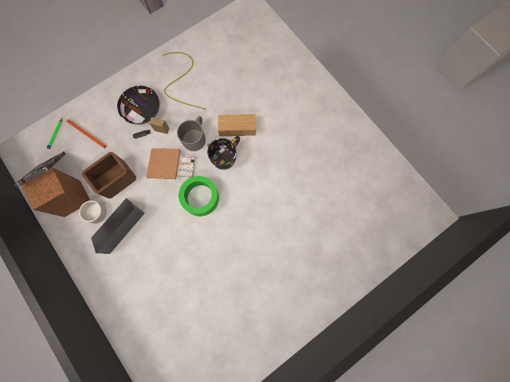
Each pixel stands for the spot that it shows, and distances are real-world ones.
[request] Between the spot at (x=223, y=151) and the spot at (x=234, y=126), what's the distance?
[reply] 82 mm.
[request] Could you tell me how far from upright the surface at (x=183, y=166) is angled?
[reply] 90°.
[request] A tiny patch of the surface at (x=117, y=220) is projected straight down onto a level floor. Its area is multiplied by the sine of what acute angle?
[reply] 43°.
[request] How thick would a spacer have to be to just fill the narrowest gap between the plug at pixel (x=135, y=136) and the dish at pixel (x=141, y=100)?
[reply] 19 mm.
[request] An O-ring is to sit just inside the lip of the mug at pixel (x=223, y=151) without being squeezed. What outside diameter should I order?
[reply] 76 mm.
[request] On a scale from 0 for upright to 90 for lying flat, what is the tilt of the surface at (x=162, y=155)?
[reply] 79°.
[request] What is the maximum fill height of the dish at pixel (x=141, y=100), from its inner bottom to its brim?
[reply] 23 mm.
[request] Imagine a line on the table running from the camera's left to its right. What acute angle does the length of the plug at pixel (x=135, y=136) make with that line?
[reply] 19°.
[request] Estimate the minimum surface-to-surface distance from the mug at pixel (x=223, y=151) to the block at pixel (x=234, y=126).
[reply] 17 mm.
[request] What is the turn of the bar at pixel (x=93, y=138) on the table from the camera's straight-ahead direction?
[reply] 56°.
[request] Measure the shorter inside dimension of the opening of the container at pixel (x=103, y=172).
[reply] 65 mm.
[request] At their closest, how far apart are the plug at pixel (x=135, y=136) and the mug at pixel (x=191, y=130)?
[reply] 98 mm.
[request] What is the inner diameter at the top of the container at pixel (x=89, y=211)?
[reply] 54 mm.
